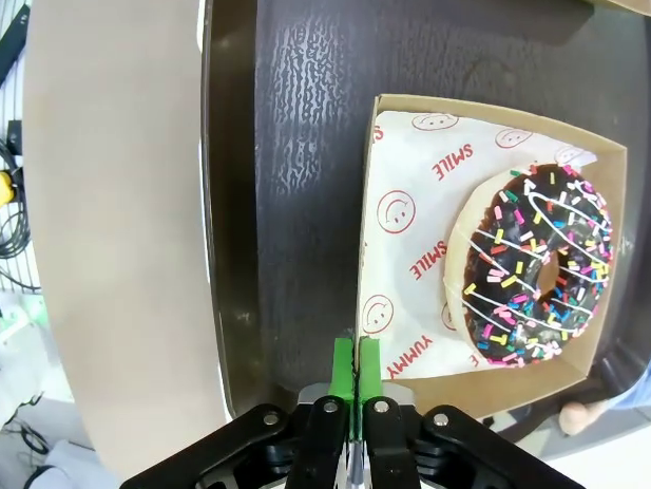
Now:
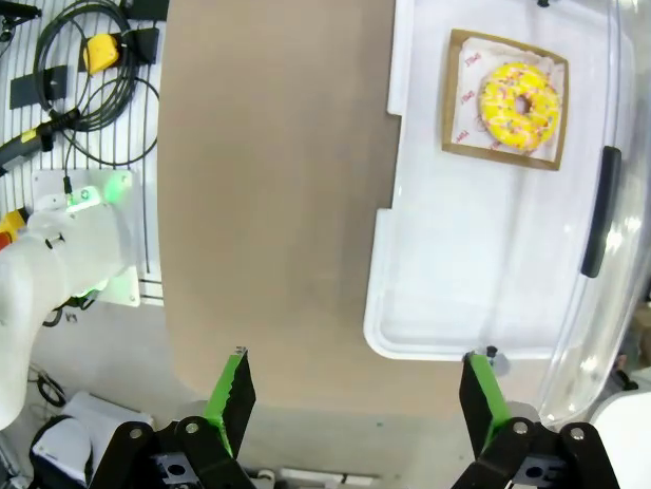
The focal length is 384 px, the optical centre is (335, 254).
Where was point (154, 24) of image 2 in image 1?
hidden
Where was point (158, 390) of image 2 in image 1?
hidden
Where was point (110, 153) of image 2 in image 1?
[27, 277]
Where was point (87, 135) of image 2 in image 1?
[6, 261]
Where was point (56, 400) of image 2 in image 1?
[40, 448]
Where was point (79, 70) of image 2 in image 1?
out of view
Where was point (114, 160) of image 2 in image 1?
[31, 283]
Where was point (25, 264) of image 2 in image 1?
out of view
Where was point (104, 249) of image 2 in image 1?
[37, 365]
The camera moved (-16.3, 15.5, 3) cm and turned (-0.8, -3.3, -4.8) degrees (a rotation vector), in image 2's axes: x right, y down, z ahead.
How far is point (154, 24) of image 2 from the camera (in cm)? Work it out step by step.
Same point in image 1: hidden, so can't triangulate
Depth: about 46.5 cm
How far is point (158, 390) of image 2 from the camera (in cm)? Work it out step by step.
Same point in image 1: hidden, so can't triangulate
Depth: about 158.1 cm
